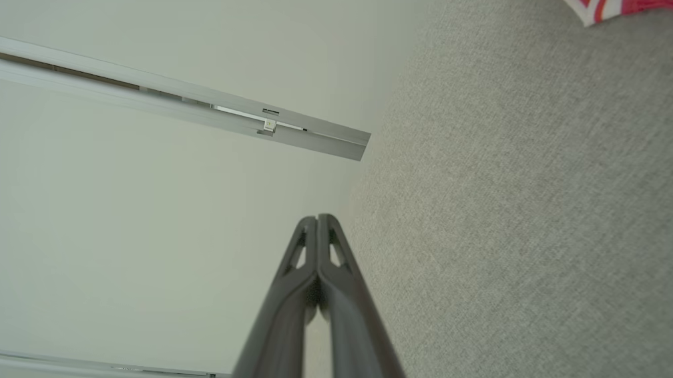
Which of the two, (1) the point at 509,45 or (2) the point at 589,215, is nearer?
(2) the point at 589,215

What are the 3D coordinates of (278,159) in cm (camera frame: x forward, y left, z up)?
(76.7, 13.6, 6.9)

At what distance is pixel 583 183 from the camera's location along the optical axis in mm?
156

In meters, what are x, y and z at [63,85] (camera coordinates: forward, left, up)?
(0.613, 0.554, 0.212)

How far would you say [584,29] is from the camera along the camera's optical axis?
17.1 cm

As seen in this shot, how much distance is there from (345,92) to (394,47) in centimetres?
12.7

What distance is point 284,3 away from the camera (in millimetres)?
603

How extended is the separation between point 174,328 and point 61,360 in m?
0.467

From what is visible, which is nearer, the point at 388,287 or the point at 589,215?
the point at 589,215

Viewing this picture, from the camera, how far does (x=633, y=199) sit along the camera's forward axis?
13.8 cm

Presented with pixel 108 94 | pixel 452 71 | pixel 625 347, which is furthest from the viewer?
pixel 108 94

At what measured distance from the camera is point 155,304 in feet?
3.130

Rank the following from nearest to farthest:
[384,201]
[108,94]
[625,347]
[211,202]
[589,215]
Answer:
[625,347] → [589,215] → [384,201] → [108,94] → [211,202]

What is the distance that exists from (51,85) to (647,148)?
2.846ft

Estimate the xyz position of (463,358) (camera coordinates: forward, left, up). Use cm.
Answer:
(19.6, -7.4, -10.0)

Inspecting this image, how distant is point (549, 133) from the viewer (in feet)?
0.583

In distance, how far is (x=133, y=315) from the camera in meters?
0.965

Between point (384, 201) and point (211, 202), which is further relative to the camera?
point (211, 202)

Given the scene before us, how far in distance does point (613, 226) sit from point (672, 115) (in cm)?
4.7

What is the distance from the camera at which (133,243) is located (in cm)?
83.1

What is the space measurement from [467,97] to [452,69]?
40mm

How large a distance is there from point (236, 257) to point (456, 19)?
2.603 feet

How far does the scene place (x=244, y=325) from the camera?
1.039 meters
